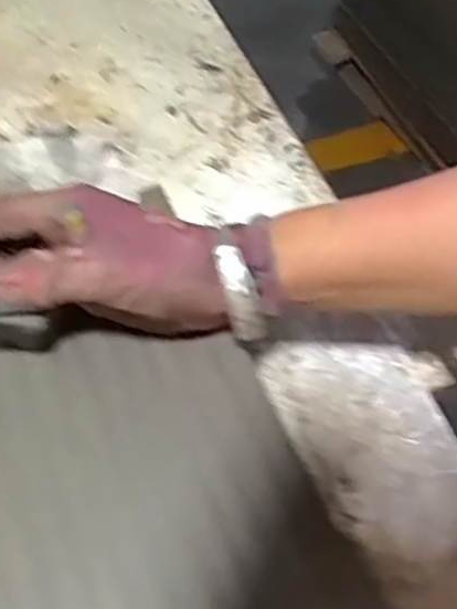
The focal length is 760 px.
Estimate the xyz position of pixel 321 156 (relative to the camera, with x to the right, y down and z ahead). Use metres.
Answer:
(0.240, -0.383, 1.936)

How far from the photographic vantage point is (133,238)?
13.33 inches

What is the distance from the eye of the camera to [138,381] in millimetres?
375

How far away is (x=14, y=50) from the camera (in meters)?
0.65

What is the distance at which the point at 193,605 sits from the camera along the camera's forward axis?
320 mm

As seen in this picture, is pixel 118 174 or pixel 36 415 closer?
pixel 36 415

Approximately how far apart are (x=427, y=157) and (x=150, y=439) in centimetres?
161.2

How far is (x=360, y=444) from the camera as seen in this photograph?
42.6cm

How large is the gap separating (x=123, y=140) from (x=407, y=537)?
35.5 centimetres

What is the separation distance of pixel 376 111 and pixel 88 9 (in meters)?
1.29

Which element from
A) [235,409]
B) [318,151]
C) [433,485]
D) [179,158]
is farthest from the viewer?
[318,151]

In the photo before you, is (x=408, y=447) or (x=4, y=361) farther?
(x=408, y=447)

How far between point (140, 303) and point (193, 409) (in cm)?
6.2

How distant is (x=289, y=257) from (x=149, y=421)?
0.337 ft

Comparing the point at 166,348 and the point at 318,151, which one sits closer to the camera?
the point at 166,348

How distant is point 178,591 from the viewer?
324mm

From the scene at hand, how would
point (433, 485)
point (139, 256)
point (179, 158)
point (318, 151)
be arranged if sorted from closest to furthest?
point (139, 256) < point (433, 485) < point (179, 158) < point (318, 151)

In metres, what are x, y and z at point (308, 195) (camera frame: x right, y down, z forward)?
(0.058, -0.079, 0.546)

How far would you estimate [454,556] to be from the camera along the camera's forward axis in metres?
0.39

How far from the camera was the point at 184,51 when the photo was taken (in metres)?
0.64

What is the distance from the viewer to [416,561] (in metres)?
0.39

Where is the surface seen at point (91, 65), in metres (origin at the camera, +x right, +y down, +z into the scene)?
(-0.116, -0.202, 0.633)

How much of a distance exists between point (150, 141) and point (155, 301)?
27.5cm
